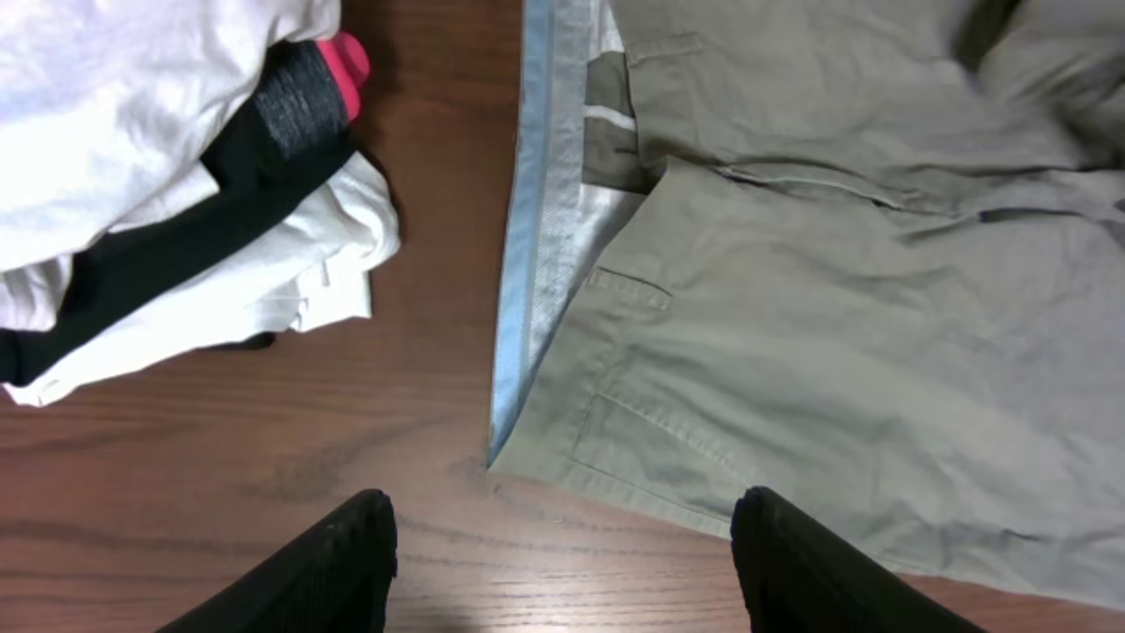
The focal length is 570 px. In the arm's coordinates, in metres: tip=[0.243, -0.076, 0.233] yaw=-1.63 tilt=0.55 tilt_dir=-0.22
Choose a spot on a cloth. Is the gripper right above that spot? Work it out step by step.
Cloth: pixel (287, 283)
Where the gripper would land: (524, 406)
Error right in the image: about -0.124 m
Error up in the image: about 0.065 m
Image right, in the arm's axes = (cos(yaw), sin(yaw)) = (cos(-1.63), sin(-1.63)) = (-0.059, -0.998)
Image up, in the arm's axes = (-sin(yaw), cos(yaw)) = (0.998, -0.059)
Move = error right * image right + error up * image up = -0.124 * (-0.059, -0.998) + 0.065 * (0.998, -0.059) = (0.072, 0.120) m
Target = tip + move = (0.243, -0.076) + (0.072, 0.120) = (0.315, 0.044) m
Distance to move = sqrt(0.072^2 + 0.120^2) = 0.140 m
Lined up (within 0.02 m)? 0.140 >= 0.02, so no
